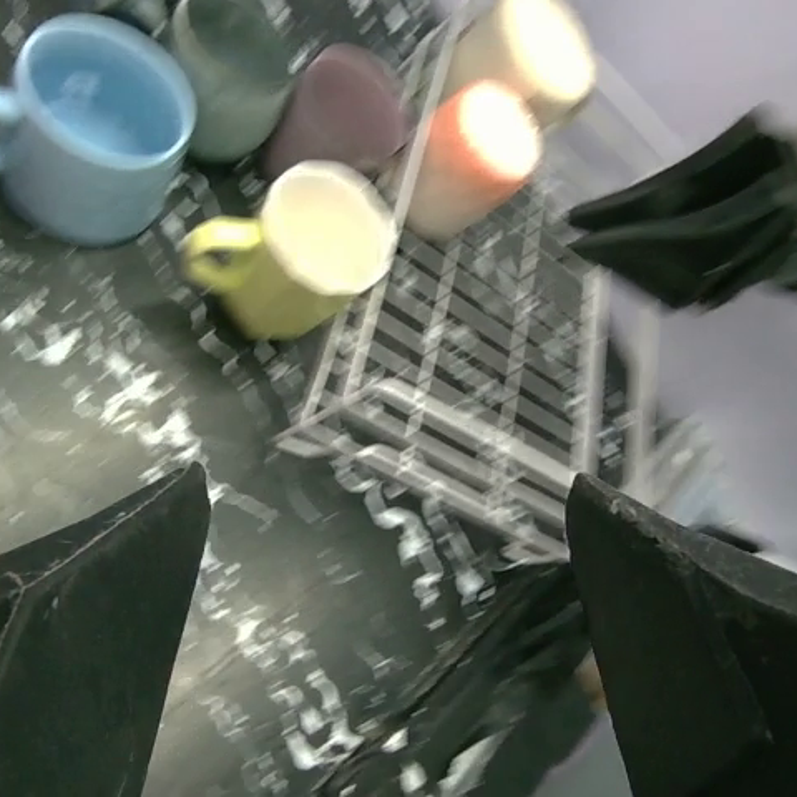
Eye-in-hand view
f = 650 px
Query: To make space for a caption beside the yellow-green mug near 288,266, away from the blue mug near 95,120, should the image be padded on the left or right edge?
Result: right
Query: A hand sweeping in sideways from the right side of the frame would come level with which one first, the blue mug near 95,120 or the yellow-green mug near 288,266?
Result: the yellow-green mug
